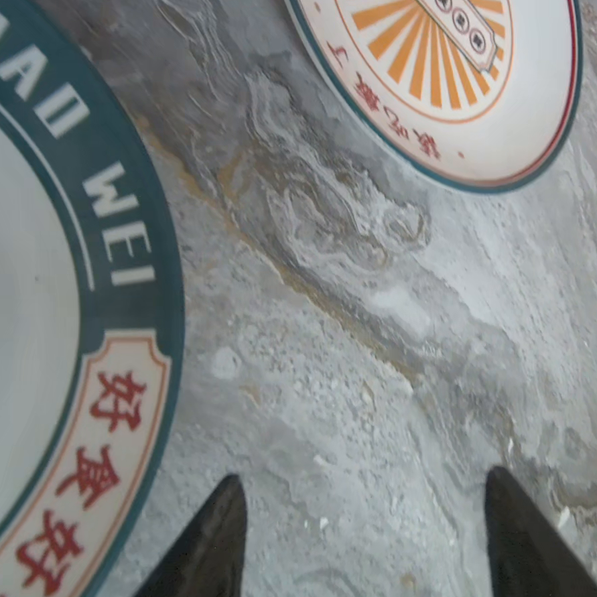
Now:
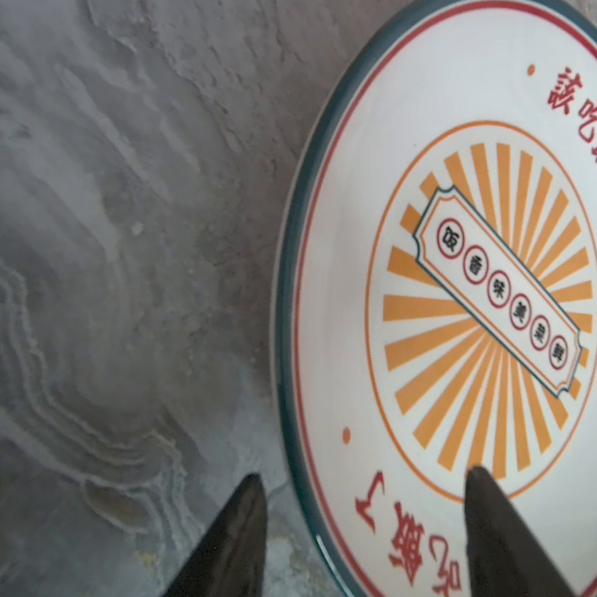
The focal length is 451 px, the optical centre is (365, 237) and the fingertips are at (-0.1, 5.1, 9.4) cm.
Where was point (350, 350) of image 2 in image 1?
out of view
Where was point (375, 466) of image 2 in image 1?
[339, 42]
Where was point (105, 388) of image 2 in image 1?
out of view
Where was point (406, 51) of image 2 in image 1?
out of view
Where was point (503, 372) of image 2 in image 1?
[433, 36]
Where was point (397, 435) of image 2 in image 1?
[354, 37]
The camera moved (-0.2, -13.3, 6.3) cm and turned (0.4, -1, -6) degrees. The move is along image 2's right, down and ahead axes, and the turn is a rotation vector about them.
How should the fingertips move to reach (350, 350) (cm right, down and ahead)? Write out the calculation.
Same point in image 1: out of view, so can't triangulate
Depth by eye ≈ 12.7 cm
Right of the camera ≈ -0.4 cm
Down from the camera ≈ 3.0 cm
From the fingertips = (right, down, depth) − fingertips = (-0.4, 3.0, 12.7) − (-0.1, 5.1, 9.4) = (-0.3, -2.1, 3.3) cm
Between the fingers? no
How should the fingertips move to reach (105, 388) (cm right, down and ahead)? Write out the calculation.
Same point in image 1: out of view, so can't triangulate
Depth by eye ≈ 9.8 cm
Right of the camera ≈ -5.6 cm
Down from the camera ≈ 3.0 cm
From the fingertips = (right, down, depth) − fingertips = (-5.6, 3.0, 9.8) − (-0.1, 5.1, 9.4) = (-5.5, -2.1, 0.4) cm
Between the fingers? no
